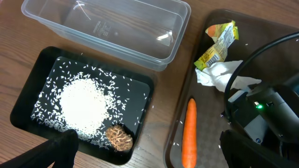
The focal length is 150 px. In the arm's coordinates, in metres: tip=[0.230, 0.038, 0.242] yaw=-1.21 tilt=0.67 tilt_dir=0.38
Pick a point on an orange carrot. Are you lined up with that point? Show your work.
Orange carrot: at (189, 133)
Spot straight below the gripper: (151, 122)
Gap right in the picture ≈ 0.080 m
Gap up in the picture ≈ -0.021 m
Picture right, in the arm's axes = (cos(yaw), sin(yaw)) = (cos(-1.21), sin(-1.21)) = (0.353, -0.936)
Picture up, in the arm's axes = (-sin(yaw), cos(yaw)) = (0.936, 0.353)
Move = gap right × picture right + gap up × picture up = 0.080 × (0.353, -0.936) + (-0.021) × (0.936, 0.353) = (0.009, -0.082) m
New position = tip + move = (0.230, 0.038) + (0.009, -0.082) = (0.239, -0.044) m
Distance to move = √(0.009² + (-0.082)²) = 0.082 m
Lined up (within 0.02 m)? 0.082 ≥ 0.02, so no
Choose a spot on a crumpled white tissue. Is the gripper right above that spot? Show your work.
Crumpled white tissue: at (219, 77)
Spot straight below the gripper: (151, 122)
Gap right in the picture ≈ 0.146 m
Gap up in the picture ≈ 0.096 m
Picture right, in the arm's axes = (cos(yaw), sin(yaw)) = (cos(-1.21), sin(-1.21)) = (0.353, -0.936)
Picture up, in the arm's axes = (-sin(yaw), cos(yaw)) = (0.936, 0.353)
Move = gap right × picture right + gap up × picture up = 0.146 × (0.353, -0.936) + 0.096 × (0.936, 0.353) = (0.141, -0.103) m
New position = tip + move = (0.230, 0.038) + (0.141, -0.103) = (0.371, -0.065) m
Distance to move = √(0.141² + (-0.103)²) = 0.175 m
Lined up (within 0.02 m)? 0.175 ≥ 0.02, so no
